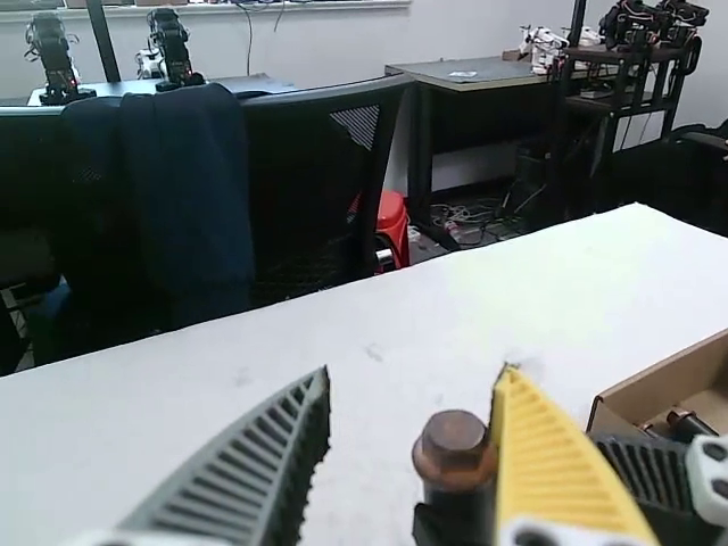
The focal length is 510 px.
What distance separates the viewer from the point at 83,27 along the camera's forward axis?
2.203 m

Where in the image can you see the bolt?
(452, 446)

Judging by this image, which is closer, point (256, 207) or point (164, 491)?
point (164, 491)

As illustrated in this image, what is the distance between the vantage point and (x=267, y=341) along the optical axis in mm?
509

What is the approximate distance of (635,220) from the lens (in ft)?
2.520

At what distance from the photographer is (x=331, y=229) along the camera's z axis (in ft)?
2.903

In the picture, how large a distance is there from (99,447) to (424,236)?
209.9 cm

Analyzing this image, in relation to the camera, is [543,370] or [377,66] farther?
[377,66]

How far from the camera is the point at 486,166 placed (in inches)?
113.36

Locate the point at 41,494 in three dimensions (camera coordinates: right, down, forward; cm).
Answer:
(-22.9, 15.4, 36.2)

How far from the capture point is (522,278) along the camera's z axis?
0.616m

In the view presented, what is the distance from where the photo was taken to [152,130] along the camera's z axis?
59.3cm

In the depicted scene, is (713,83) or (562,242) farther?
(713,83)

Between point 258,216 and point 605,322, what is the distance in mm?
484

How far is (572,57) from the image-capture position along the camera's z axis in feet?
6.831

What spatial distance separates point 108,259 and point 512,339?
56.6 cm

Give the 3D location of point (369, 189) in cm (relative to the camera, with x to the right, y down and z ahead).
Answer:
(0.6, -15.0, 89.1)

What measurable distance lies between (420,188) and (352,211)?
5.800ft
